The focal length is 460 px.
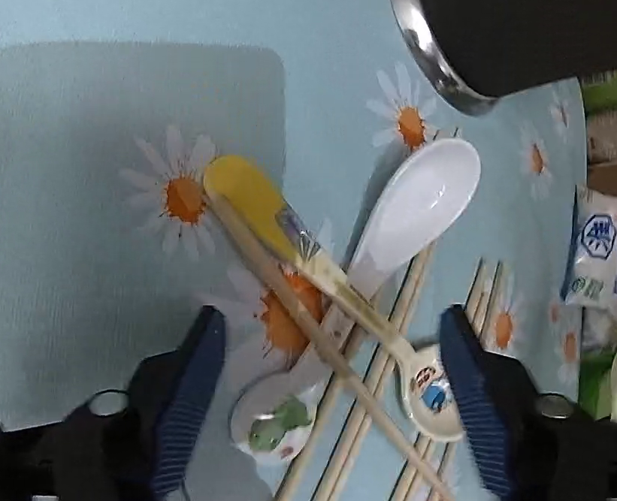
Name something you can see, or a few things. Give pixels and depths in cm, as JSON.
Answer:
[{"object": "white spoon", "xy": [422, 202], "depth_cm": 17.9}, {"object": "yellow-handled cartoon spoon", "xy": [430, 390], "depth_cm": 19.7}, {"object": "small frog spoon", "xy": [272, 424], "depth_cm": 14.3}]

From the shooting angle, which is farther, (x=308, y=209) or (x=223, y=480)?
(x=308, y=209)

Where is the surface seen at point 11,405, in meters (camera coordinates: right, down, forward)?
(-0.073, 0.040, 0.093)

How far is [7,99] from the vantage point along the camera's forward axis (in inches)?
3.73

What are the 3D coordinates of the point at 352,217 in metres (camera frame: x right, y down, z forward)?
(0.017, -0.012, 0.174)

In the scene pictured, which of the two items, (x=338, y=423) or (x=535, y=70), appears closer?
(x=338, y=423)

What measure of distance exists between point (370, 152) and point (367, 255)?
0.142 feet

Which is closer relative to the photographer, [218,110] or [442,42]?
[218,110]

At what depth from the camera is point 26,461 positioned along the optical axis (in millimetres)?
69

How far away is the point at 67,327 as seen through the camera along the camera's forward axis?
10.5cm

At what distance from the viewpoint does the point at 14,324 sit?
0.096m

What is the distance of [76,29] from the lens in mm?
106

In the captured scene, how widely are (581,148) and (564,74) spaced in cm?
21.5

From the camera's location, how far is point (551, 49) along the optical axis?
0.587 ft

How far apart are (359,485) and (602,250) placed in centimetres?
28.4

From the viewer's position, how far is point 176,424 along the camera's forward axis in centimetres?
8.4

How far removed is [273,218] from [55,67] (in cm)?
7.6

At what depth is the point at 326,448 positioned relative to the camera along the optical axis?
0.159 meters
